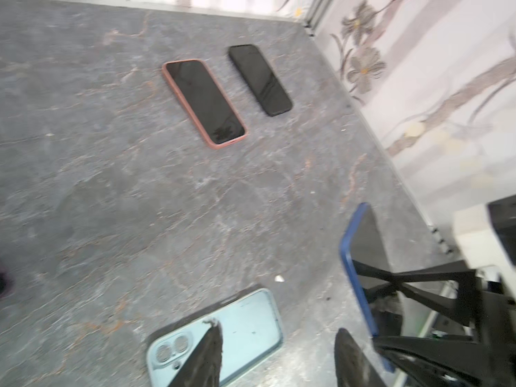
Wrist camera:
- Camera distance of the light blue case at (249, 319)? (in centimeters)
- 29.6 centimeters or so.
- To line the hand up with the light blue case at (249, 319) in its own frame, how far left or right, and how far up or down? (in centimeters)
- Move the gripper 3.5 centimeters left and 16.7 centimeters down.
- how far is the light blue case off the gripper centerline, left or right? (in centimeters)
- That's 3.5 centimeters left.
